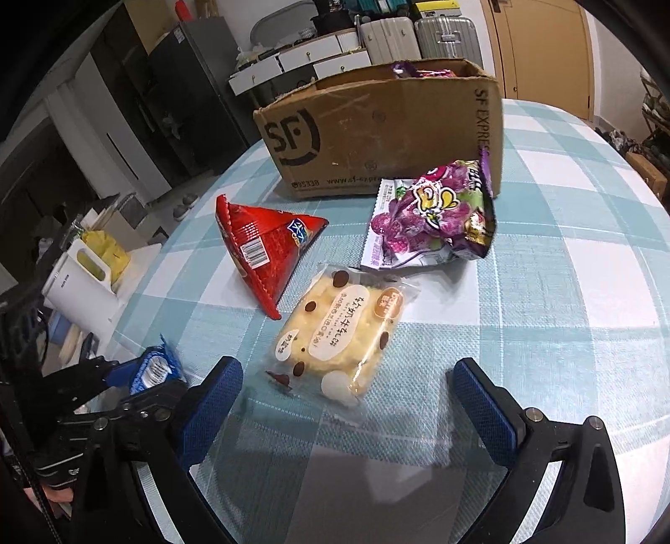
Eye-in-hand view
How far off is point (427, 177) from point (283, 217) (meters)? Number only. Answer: 0.099
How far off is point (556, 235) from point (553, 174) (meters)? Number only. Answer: 0.099
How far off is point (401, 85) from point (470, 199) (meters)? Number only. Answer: 0.088
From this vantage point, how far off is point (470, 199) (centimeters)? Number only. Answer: 12.7
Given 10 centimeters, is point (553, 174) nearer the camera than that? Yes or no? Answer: no
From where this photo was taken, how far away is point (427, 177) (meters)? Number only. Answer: 0.147
